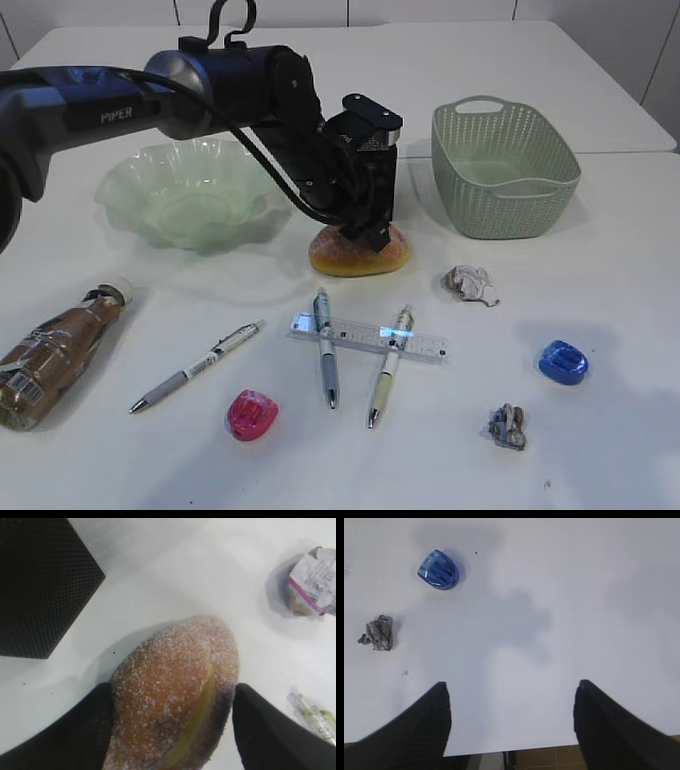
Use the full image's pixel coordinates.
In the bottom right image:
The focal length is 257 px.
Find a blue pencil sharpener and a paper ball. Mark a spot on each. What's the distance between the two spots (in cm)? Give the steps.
Blue pencil sharpener: at (439, 569), depth ≈ 28.1 cm
Paper ball: at (378, 632), depth ≈ 27.5 cm
Gap in the image plane ≈ 9.3 cm
Depth gap = 28.1 - 27.5 = 0.6 cm
Total distance = √(gap in the image plane² + depth gap²) = √(9.3² + 0.6²) = 9.3 cm
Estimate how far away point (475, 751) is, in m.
0.290
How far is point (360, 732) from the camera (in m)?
0.291
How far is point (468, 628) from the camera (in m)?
0.294
